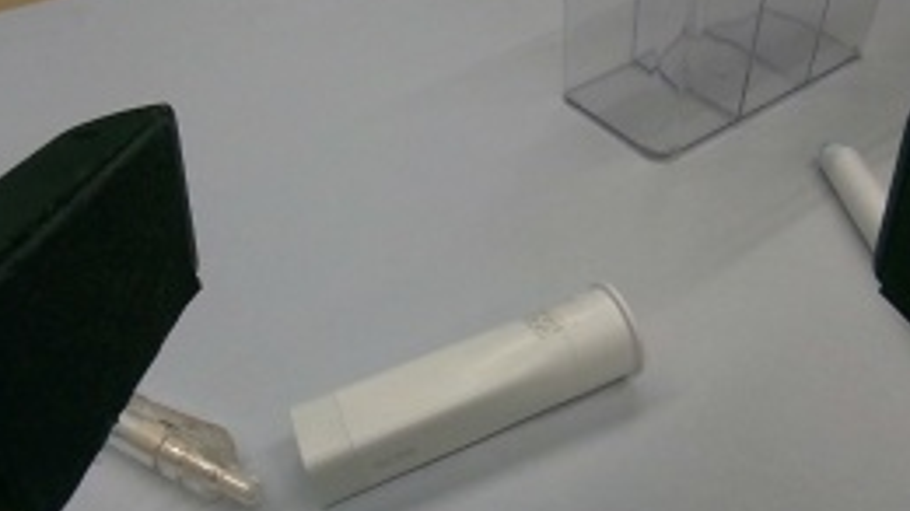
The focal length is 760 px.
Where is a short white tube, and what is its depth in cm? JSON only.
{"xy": [432, 407], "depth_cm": 18.4}
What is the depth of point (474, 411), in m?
0.187
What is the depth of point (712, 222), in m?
0.257
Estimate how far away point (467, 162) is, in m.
0.289
